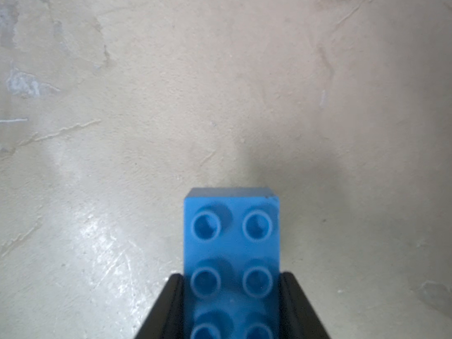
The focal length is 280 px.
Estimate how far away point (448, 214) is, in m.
0.150
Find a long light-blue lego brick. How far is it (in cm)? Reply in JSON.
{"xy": [230, 248], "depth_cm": 9.0}
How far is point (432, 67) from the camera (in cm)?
15.3
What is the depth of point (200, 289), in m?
0.087
